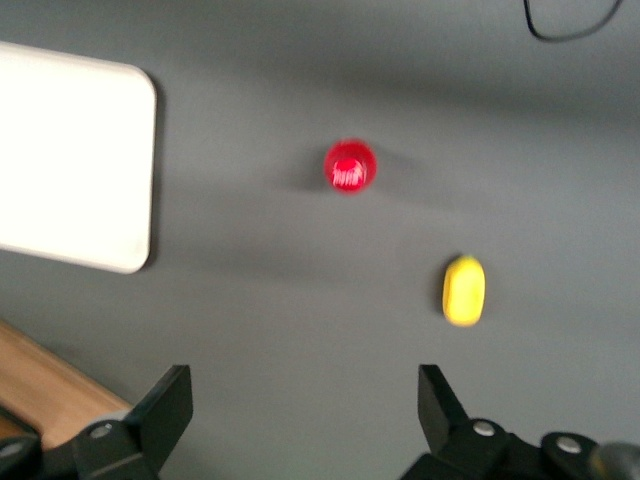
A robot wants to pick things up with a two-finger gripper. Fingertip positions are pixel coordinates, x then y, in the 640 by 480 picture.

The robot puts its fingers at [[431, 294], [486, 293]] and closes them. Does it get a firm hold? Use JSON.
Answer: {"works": true}

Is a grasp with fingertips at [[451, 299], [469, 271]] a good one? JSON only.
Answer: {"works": false, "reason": "too_narrow"}

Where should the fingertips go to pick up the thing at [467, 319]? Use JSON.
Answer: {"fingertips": [[441, 313], [479, 255]]}

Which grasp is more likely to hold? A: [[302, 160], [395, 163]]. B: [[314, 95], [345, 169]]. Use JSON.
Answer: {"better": "A", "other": "finger_hits_object"}

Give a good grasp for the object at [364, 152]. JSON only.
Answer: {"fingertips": [[314, 162], [383, 167]]}

